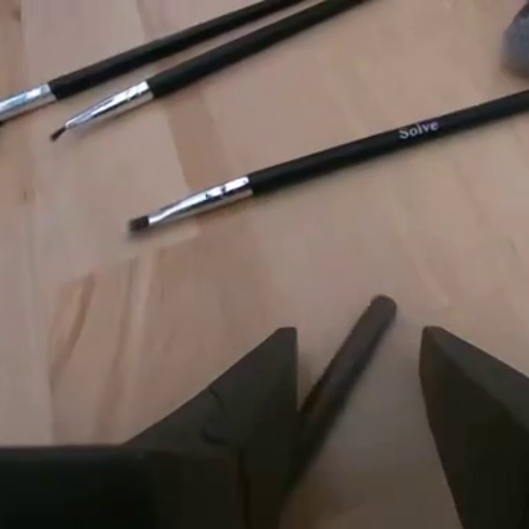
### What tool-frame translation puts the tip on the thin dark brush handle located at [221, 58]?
left: 4.2cm, up: 6.5cm, forward: 6.7cm

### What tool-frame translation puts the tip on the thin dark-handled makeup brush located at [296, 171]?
left: 1.7cm, up: 3.5cm, forward: 3.2cm

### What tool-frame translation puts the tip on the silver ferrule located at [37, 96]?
left: 10.0cm, up: 5.4cm, forward: 6.3cm

